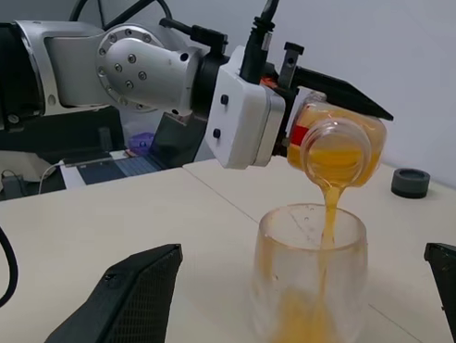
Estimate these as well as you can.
distance from camera to the small dark round cap @ <411, 183> (inches) = 25.2
the bottle @ <337, 142> camera distance (inches) = 7.9
the bottle @ <337, 142> span across (inches) = 2.2
required jaw opening for the small dark round cap @ <411, 183> (inches) = 2.5
